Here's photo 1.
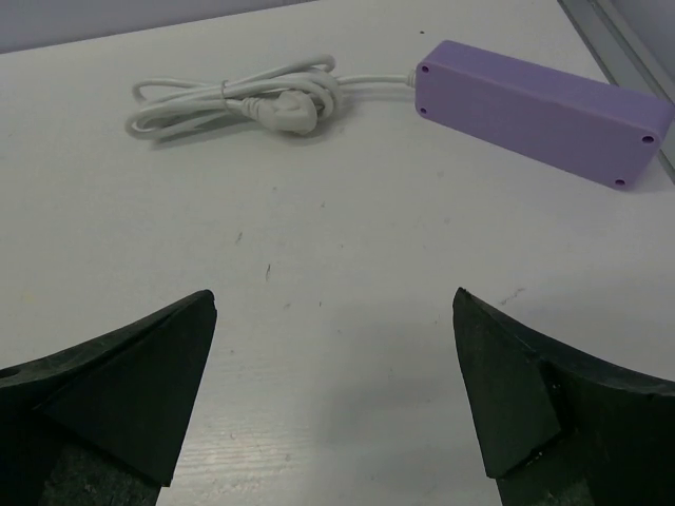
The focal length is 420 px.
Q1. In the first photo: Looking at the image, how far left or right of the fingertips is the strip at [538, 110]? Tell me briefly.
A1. 12.6 cm to the right, roughly.

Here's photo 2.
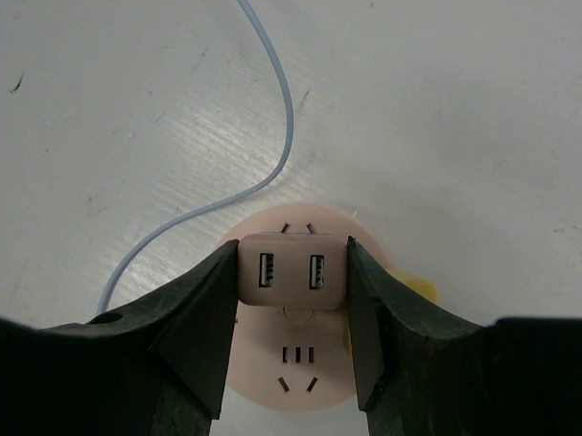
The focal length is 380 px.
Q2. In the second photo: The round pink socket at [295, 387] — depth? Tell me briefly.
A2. Maybe 18.0 cm.

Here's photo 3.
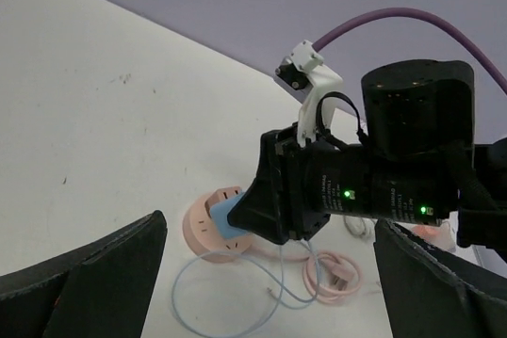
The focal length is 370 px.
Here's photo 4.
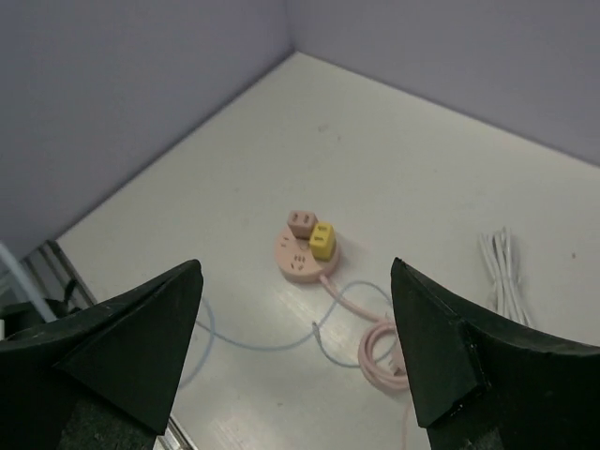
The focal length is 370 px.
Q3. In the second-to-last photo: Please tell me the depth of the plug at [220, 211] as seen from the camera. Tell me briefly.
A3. 39.4 cm, roughly.

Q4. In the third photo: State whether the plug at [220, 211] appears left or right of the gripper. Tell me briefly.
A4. The plug at [220, 211]? left.

